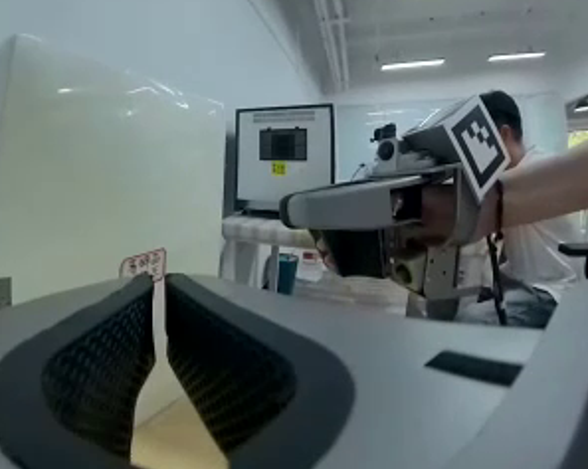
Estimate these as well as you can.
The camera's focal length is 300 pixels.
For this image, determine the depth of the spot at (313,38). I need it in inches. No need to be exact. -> roughly 141 inches
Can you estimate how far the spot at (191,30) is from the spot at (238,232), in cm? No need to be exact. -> roughly 82 centimetres
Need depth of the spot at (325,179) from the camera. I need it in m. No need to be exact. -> roughly 1.17 metres
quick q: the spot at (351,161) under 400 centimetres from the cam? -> no
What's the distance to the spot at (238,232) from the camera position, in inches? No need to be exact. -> roughly 47 inches
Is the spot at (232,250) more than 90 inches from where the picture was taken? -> no
